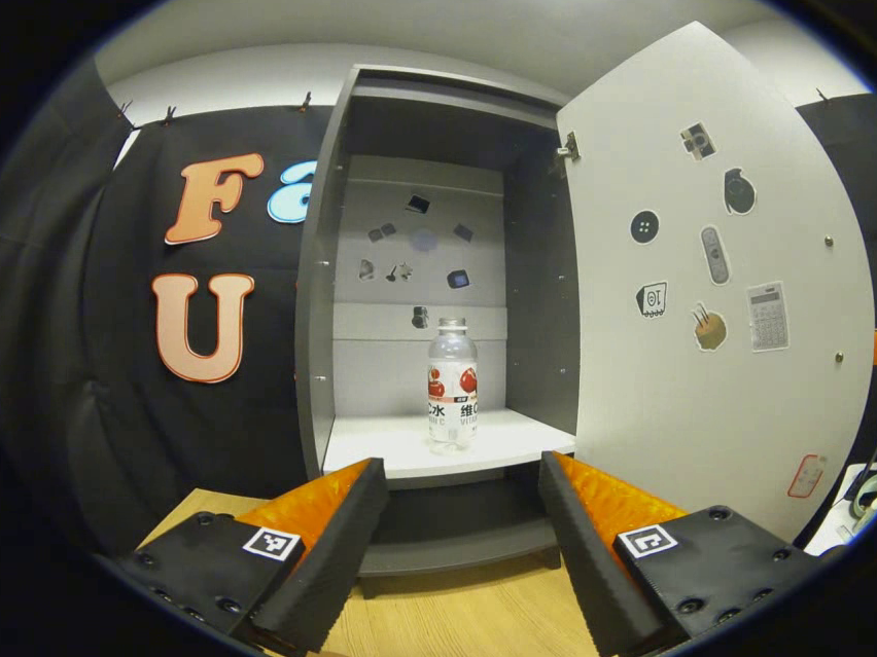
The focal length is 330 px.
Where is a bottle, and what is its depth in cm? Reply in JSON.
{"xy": [452, 385], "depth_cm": 38.5}
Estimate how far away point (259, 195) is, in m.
0.714
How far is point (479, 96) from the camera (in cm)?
43.8
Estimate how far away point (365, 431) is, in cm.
48.5
